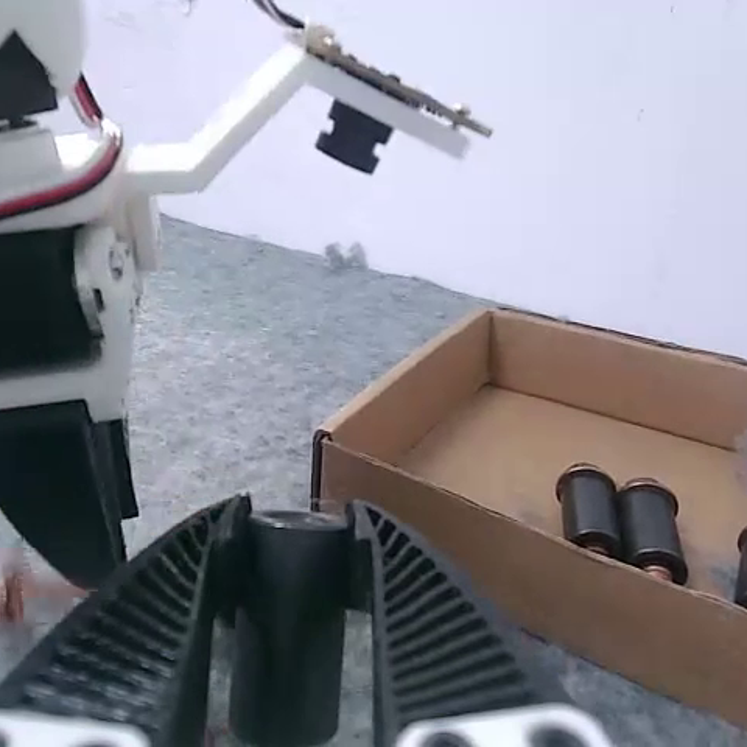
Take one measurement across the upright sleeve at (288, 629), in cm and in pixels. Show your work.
Physical size ≈ 2.0 cm
Endpoints: (235, 624), (345, 635)
Apparent size = √((345 − 235)² + (635 − 624)²) = 111 px
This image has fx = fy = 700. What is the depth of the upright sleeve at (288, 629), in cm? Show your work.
Depth = focal length × physical size / apparent size = 700 × 2.0 / 111 = 12.6 cm
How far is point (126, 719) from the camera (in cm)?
7.7
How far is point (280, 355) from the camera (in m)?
0.399
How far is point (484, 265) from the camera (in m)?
0.495
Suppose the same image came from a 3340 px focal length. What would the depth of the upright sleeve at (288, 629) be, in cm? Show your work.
Depth = focal length × physical size / apparent size = 3340 × 2.0 / 111 = 60.2 cm
